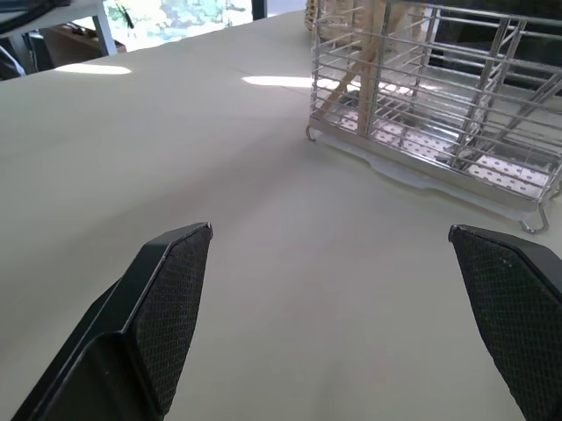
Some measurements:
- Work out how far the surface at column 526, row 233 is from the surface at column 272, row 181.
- 198 millimeters
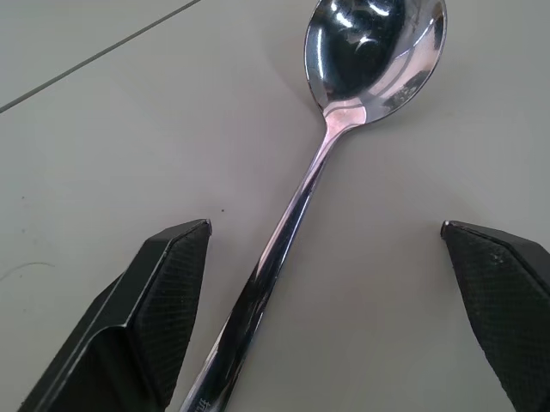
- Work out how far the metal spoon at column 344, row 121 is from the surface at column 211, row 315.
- 73 millimeters
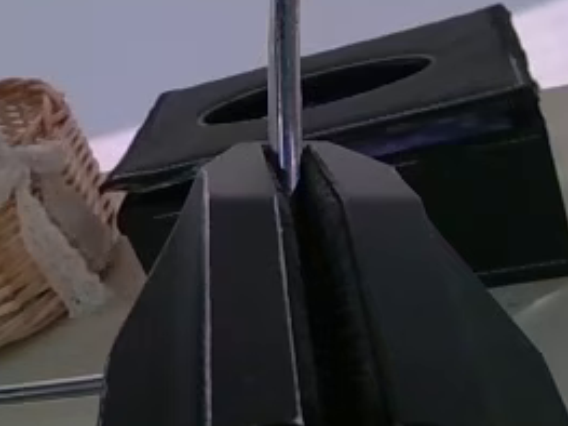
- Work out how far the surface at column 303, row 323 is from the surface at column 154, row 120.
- 400 millimeters
